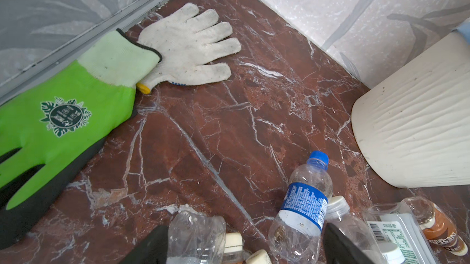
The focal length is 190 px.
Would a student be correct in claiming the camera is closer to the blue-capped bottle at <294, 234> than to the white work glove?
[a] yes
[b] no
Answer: a
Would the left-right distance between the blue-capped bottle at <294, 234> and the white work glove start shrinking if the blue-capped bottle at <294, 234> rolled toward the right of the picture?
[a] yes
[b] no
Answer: b
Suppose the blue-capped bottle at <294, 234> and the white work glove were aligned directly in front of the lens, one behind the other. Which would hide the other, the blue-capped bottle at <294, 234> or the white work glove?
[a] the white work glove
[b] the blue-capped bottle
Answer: b
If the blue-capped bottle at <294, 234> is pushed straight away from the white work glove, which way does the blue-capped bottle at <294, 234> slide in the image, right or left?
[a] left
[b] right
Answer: b
